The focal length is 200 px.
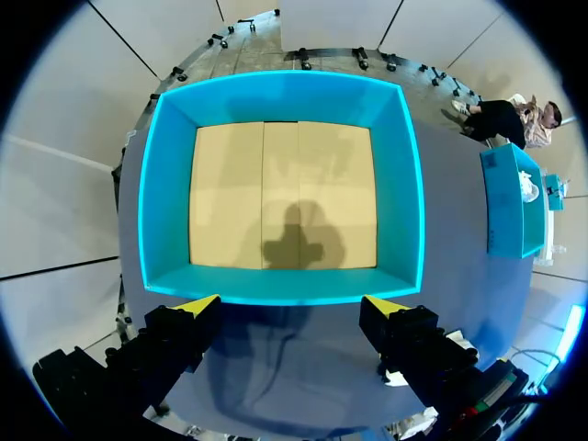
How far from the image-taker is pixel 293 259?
0.339m

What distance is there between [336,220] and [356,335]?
247 millimetres

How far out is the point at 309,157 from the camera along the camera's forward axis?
339mm

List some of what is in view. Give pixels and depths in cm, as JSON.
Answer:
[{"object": "blue shoebox", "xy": [403, 184], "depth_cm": 23.9}]

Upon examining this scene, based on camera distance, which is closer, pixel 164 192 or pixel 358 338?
pixel 164 192

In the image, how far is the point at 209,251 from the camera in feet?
1.108

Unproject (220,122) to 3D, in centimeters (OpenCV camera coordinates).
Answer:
(-14.2, -20.2, 32.7)

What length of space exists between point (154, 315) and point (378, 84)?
331mm

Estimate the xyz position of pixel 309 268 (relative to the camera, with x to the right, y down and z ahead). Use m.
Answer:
(0.030, 0.077, 0.339)

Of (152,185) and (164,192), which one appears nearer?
(152,185)

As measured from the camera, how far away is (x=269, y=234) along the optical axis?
33.9 cm

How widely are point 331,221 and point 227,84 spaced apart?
0.936ft

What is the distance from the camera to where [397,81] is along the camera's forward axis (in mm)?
1191

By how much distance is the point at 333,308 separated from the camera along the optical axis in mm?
345

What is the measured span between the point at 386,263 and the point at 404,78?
190.0 cm

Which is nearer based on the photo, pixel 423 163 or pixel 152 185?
pixel 152 185

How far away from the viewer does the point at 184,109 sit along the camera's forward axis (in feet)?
0.852

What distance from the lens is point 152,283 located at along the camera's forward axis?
0.209m
